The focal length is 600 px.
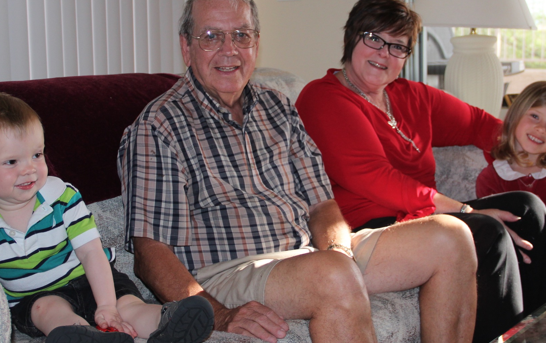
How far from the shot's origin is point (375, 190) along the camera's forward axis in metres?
1.69

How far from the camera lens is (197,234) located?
4.55ft

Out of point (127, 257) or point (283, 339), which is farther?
point (127, 257)

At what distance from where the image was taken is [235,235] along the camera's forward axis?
139cm

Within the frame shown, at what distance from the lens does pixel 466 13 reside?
226 centimetres

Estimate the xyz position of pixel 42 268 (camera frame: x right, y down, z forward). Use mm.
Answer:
(-468, 198, 1222)

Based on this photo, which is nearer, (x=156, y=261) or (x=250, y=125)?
(x=156, y=261)

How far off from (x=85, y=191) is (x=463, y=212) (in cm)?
105

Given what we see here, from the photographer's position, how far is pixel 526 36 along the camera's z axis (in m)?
3.36

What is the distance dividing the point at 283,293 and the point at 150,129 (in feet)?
1.55

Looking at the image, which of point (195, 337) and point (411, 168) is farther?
point (411, 168)

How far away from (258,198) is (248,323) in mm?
383

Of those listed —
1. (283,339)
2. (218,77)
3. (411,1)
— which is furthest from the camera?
(411,1)

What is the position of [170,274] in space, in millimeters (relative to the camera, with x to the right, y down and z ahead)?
(-213, 214, 1248)

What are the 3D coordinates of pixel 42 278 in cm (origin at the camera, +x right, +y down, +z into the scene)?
(-47, 22, 122)

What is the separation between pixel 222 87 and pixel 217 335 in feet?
2.07

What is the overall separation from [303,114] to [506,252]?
0.68 m

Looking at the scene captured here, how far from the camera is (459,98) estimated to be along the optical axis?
2.48 m

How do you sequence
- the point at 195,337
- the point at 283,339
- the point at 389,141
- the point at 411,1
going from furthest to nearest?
the point at 411,1 → the point at 389,141 → the point at 283,339 → the point at 195,337

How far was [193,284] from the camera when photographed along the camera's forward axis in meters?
1.24

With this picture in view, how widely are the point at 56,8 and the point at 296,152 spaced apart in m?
1.20

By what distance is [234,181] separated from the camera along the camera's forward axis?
143cm

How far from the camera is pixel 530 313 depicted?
5.68 ft
